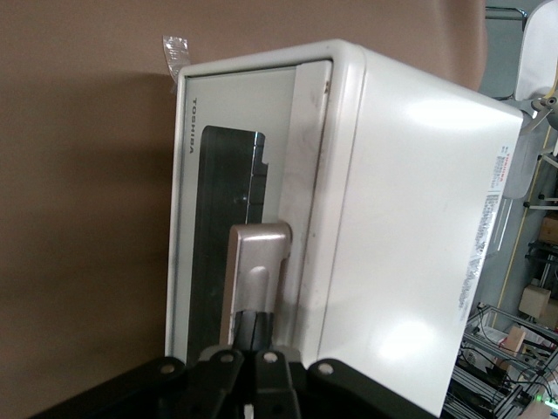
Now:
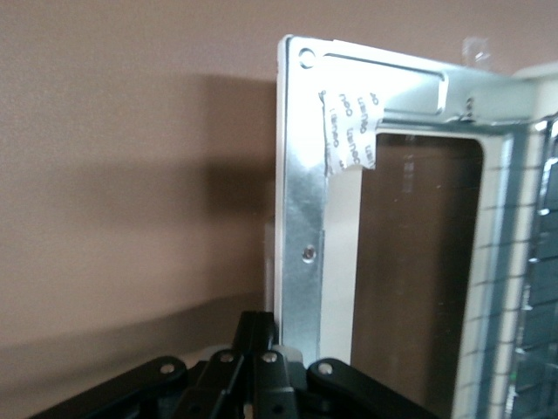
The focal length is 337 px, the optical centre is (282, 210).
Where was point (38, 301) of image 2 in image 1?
out of view
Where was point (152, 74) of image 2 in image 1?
out of view
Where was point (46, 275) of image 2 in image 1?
out of view
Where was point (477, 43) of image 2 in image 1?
[181, 42]
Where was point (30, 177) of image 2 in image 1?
out of view
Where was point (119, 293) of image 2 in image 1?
out of view
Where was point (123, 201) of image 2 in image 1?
out of view
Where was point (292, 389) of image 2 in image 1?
on the gripper
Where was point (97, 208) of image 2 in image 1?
out of view
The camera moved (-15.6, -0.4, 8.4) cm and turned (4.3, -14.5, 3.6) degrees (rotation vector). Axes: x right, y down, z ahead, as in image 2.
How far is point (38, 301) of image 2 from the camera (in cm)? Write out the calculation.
In image 1: out of view, so can't triangulate
Estimated depth: about 14.4 cm
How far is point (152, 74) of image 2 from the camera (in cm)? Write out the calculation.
In image 1: out of view, so can't triangulate
Estimated depth: about 15.1 cm
